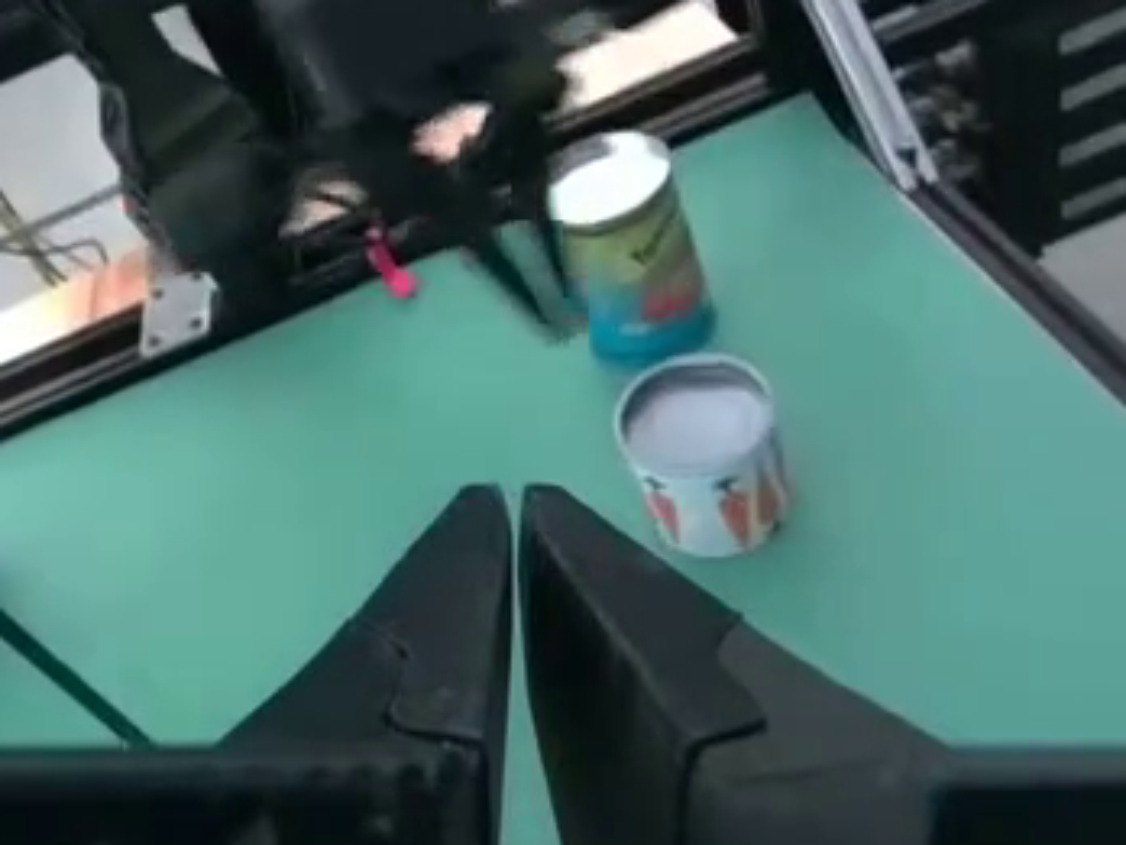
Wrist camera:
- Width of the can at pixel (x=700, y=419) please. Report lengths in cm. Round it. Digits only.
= 6
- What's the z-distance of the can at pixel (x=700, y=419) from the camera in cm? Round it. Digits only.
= 42
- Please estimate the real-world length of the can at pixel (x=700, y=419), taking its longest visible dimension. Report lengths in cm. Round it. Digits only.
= 8
